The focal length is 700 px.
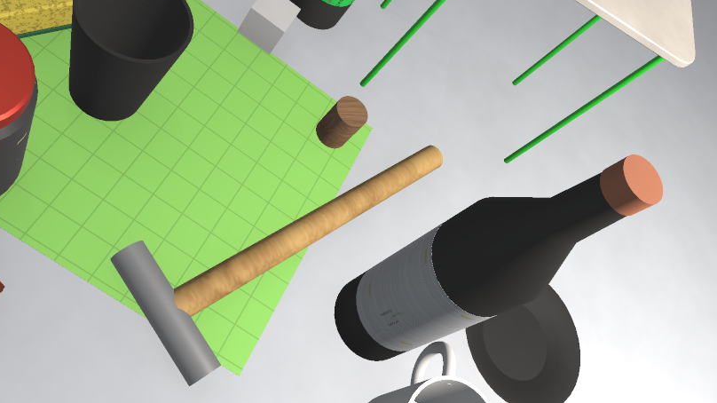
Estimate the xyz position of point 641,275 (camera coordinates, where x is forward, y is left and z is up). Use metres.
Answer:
(0.821, -0.332, -0.087)

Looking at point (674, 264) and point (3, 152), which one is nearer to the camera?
point (3, 152)

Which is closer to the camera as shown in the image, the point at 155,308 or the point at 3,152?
the point at 3,152

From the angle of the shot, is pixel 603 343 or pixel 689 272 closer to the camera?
pixel 603 343

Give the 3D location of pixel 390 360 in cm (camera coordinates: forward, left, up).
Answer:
(61.1, -2.8, -13.9)

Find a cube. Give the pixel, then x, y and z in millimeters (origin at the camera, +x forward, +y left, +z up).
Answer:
(268, 19), at (646, 83, 168)

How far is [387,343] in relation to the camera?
1.841 feet

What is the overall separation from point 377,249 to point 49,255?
281 mm

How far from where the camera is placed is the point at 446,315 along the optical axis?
49.3 cm

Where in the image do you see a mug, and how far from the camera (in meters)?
(435, 397), 0.581 meters

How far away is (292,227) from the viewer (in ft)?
1.930

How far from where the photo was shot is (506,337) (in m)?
0.680

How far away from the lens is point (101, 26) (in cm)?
54.8

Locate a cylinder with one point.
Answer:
[342,122]

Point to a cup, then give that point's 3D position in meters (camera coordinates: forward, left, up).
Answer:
(129, 29), at (0.559, 0.184, 0.137)

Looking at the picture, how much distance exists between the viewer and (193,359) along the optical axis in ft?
1.652

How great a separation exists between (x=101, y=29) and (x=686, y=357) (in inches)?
27.79

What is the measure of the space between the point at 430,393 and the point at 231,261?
7.75 inches

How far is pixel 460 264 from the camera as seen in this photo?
458 mm

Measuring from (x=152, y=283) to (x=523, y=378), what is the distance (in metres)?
0.365

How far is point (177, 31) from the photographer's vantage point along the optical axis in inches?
20.95
